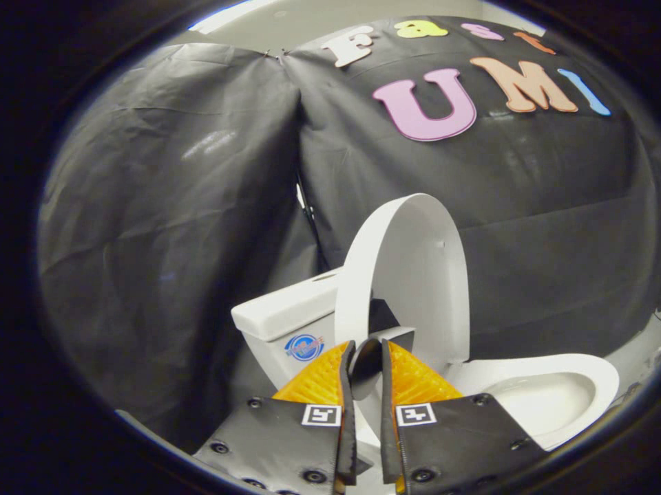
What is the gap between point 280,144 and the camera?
652 millimetres

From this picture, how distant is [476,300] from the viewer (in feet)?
1.799

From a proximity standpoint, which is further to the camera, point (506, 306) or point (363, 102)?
point (363, 102)

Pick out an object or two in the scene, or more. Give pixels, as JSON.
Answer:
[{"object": "round blue sticker", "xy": [303, 347]}, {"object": "toilet lid", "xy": [408, 275]}, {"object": "bowl", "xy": [546, 395]}, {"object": "tank", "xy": [288, 313]}]

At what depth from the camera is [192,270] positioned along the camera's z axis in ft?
1.435

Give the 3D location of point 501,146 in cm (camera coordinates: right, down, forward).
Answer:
(46.0, -34.3, 43.8)

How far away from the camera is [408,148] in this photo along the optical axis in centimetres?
59.2

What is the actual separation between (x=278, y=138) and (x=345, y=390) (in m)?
0.758

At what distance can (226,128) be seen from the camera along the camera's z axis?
20.89 inches

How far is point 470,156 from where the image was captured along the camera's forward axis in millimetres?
499

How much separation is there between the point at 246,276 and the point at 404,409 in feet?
1.799

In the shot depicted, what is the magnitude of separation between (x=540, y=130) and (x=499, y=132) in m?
0.149

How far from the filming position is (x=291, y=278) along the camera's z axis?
64.0 centimetres

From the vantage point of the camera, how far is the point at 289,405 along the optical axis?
2.62 inches

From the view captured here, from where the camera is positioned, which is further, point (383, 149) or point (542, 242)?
point (383, 149)

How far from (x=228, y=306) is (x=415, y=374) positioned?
0.499 metres

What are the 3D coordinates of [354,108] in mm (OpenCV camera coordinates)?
(57, -563, 647)

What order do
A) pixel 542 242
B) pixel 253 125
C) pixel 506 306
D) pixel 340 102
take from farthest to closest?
1. pixel 340 102
2. pixel 253 125
3. pixel 506 306
4. pixel 542 242
